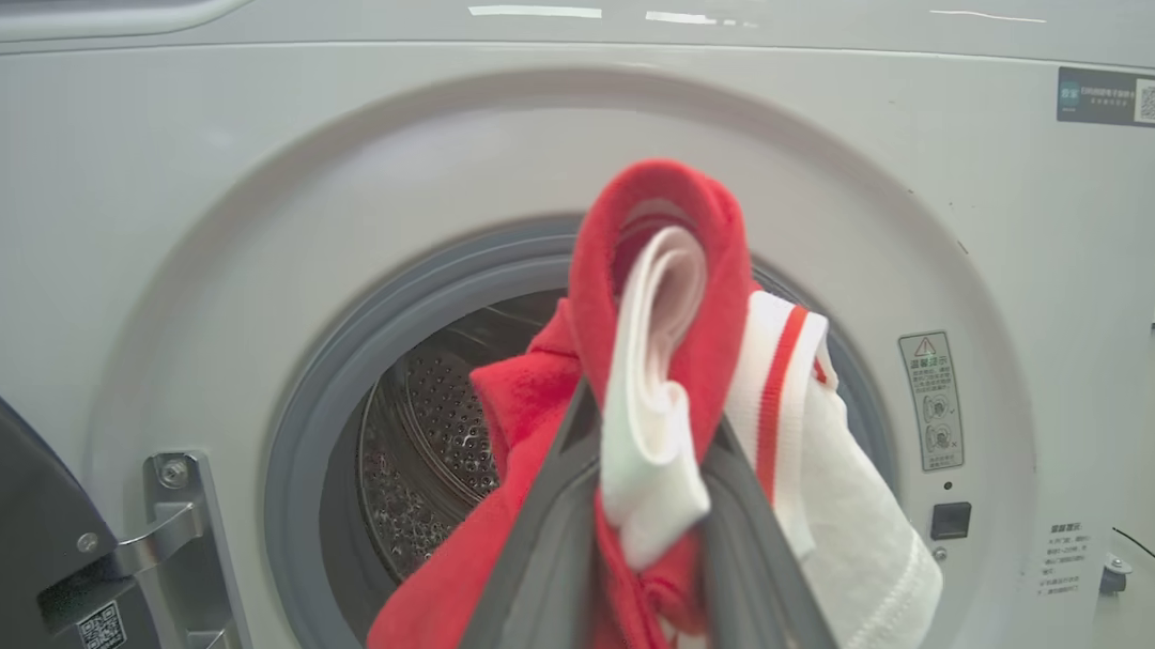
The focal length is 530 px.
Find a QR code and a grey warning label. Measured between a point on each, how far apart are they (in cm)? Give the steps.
QR code: pixel (1113, 99), depth ≈ 21.4 cm
Grey warning label: pixel (930, 397), depth ≈ 24.7 cm
Difference in the image plane ≈ 14.7 cm
Depth difference = 24.7 − 21.4 = 3.3 cm
Total distance = √(difference in the image plane² + depth difference²) = √(14.7² + 3.3²) = 15.1 cm
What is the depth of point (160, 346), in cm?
19.4
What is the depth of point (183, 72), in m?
0.163
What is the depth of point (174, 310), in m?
0.191
